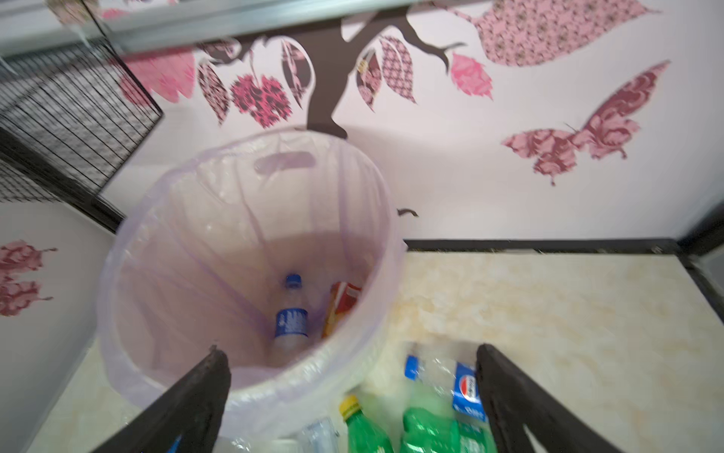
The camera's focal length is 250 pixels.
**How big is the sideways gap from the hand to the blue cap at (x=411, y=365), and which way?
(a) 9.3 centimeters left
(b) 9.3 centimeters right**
b

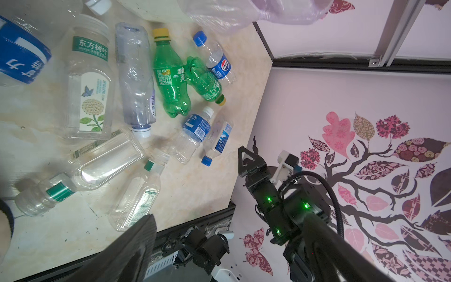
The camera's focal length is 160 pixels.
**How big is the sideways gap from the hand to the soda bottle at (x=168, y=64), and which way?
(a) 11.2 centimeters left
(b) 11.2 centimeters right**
a

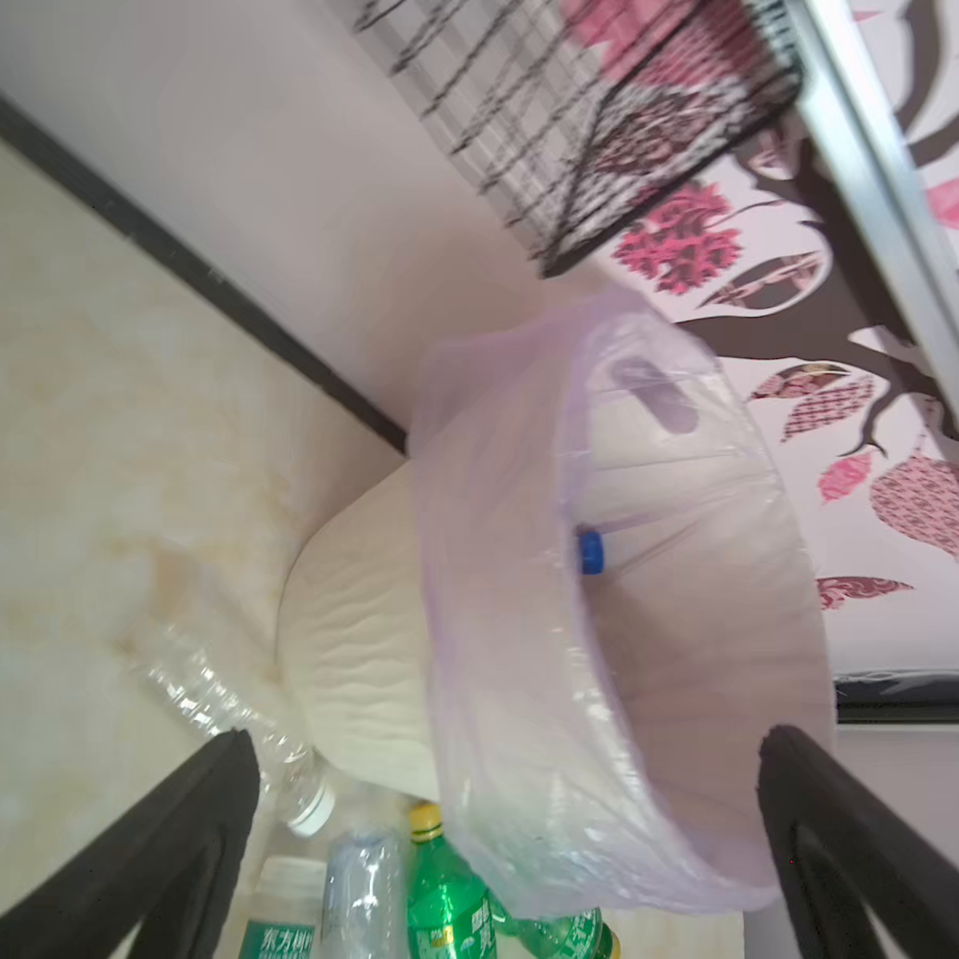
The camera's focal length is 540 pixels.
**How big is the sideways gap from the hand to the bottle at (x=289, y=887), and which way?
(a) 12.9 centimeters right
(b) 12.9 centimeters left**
b

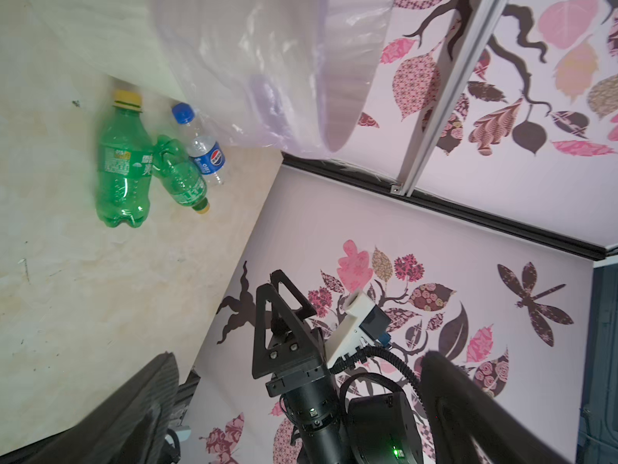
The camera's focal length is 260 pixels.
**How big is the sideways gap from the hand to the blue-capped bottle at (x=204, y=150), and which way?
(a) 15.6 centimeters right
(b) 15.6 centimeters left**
b

